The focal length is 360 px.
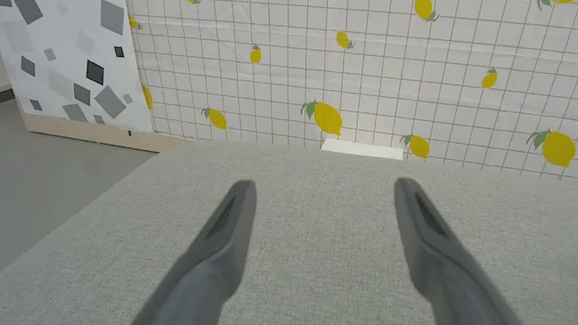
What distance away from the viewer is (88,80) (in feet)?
3.928

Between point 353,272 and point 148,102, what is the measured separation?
1056 millimetres

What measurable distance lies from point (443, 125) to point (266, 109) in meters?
0.496

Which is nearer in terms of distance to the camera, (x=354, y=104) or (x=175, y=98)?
(x=354, y=104)

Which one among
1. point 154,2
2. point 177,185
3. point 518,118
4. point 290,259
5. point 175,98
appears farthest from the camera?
point 175,98

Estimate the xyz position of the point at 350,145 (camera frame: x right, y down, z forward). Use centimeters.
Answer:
(17.1, -4.9, 99.3)

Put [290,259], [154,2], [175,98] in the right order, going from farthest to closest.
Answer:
[175,98] > [154,2] > [290,259]

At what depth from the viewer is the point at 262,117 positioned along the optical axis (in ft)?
3.512

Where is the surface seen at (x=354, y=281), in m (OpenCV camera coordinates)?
(0.050, 0.092, 0.272)

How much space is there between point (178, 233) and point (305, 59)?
71.9 centimetres

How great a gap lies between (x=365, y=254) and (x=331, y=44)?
2.366 feet

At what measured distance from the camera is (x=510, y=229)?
1.052 ft

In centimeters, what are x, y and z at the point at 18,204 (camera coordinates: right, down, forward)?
(-77.1, 12.1, 103.9)

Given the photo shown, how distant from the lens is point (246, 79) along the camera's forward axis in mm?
1027

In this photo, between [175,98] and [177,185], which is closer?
[177,185]

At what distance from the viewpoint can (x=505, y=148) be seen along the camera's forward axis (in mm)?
895

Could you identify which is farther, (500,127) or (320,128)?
(320,128)

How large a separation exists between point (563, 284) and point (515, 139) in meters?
0.736

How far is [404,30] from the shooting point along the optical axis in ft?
2.762

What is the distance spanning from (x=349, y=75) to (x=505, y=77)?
1.232 ft

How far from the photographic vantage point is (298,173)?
43.1cm

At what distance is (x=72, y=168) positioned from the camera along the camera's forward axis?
1204 millimetres

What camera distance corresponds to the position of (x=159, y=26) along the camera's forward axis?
3.369 feet
